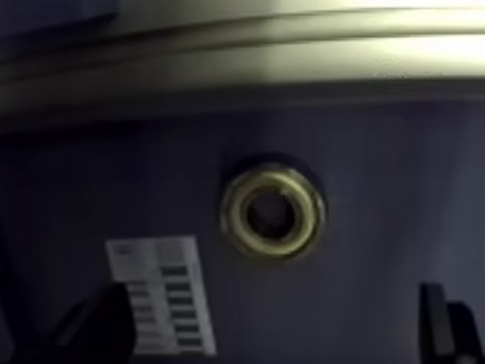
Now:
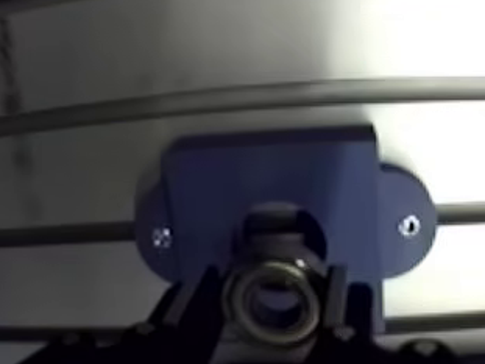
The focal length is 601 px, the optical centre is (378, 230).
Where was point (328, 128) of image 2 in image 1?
out of view
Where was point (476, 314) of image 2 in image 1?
[254, 36]
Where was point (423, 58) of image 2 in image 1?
out of view
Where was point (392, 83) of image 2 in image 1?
out of view
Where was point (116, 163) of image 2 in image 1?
out of view
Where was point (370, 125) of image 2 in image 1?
out of view
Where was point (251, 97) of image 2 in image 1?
out of view
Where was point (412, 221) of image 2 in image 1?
out of view
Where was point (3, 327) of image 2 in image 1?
out of view
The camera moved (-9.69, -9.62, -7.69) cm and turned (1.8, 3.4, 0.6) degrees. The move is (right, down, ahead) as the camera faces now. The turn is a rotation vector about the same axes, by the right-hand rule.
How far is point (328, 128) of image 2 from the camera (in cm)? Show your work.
Same point in image 1: out of view, so can't triangulate
Estimated depth: about 21.6 cm
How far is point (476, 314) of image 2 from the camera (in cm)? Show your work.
Same point in image 1: (254, 36)
Lens distortion: too large to triangulate
Estimated depth: about 26.5 cm
